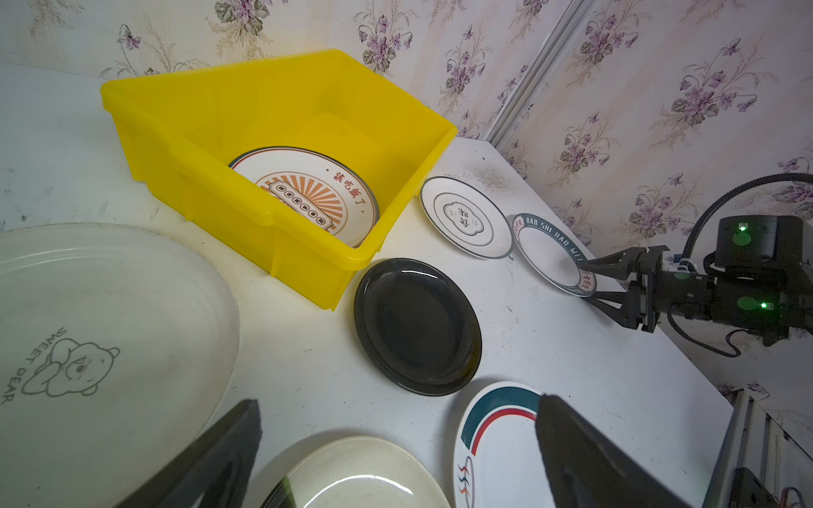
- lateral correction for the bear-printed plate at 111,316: Left
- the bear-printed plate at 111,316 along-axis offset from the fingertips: 111mm
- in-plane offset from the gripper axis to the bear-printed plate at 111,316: 215mm left / 49mm down
